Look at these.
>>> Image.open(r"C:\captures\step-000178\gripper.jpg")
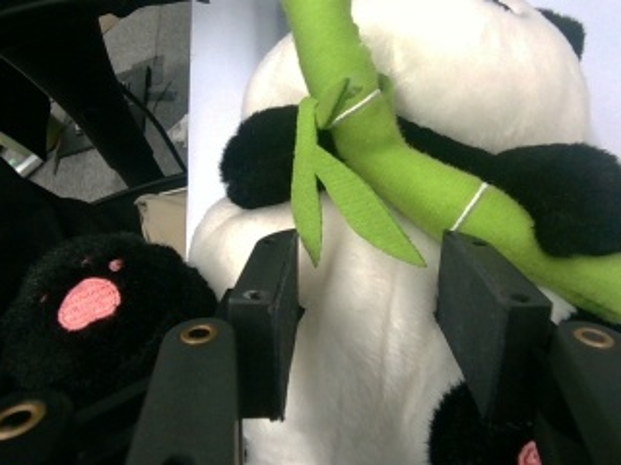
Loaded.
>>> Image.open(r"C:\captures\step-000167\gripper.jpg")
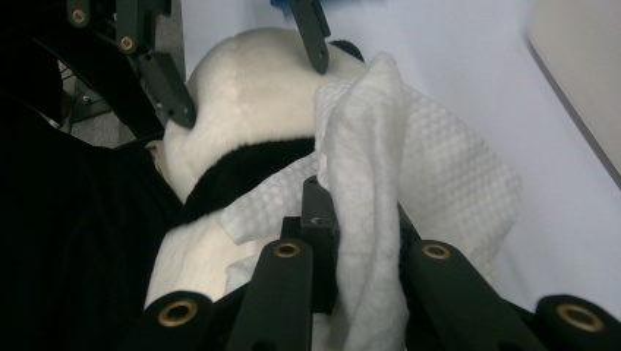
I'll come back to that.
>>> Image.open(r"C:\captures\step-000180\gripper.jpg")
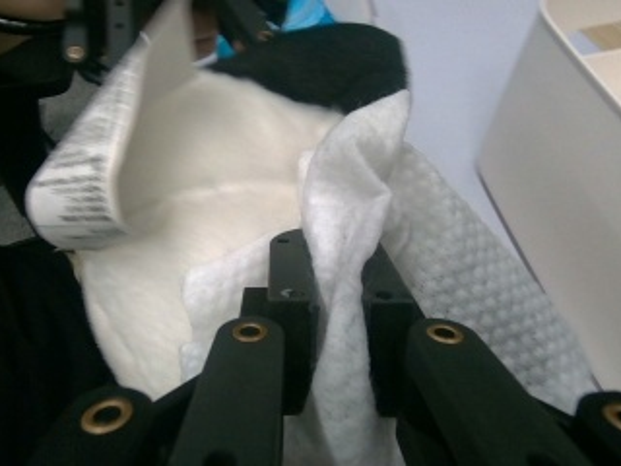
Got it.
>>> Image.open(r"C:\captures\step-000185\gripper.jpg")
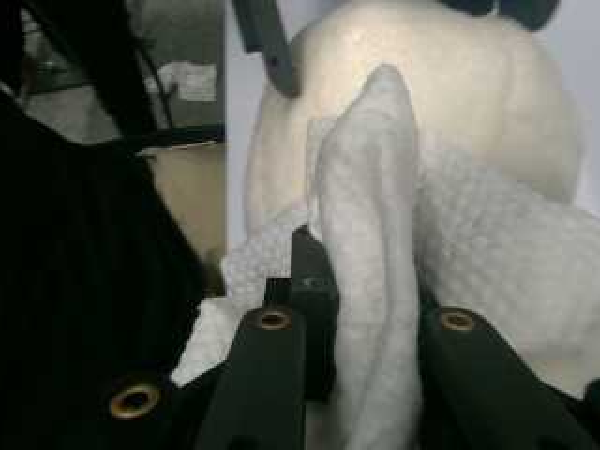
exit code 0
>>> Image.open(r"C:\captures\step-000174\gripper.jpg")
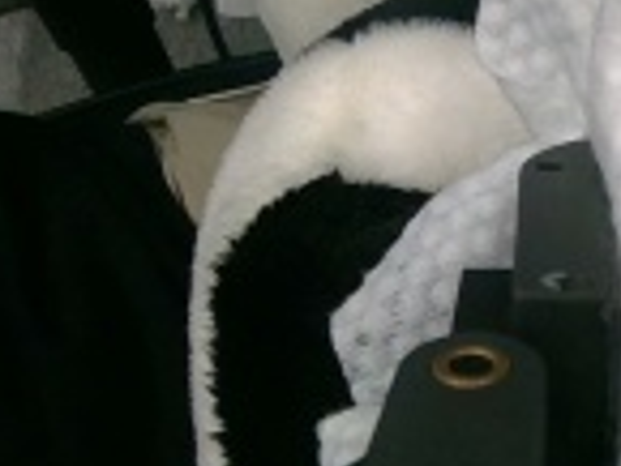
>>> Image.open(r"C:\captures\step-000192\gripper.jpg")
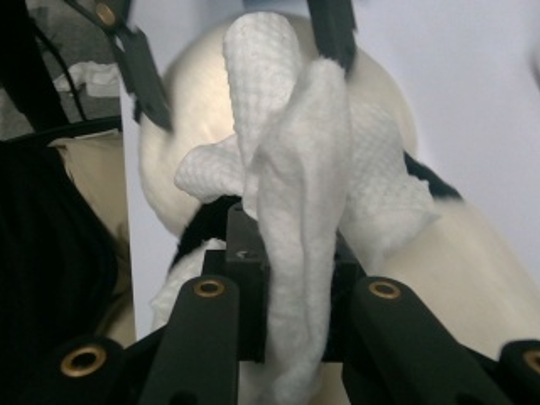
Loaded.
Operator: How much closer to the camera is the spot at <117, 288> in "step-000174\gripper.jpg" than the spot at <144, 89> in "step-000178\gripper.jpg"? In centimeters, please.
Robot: 99.8 cm
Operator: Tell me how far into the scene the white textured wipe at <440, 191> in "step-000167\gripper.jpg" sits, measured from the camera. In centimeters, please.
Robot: 11.5 cm
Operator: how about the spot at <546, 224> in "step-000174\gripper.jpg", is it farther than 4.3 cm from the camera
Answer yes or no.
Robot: yes
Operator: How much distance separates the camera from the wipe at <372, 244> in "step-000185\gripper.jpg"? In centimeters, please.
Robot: 8.3 cm
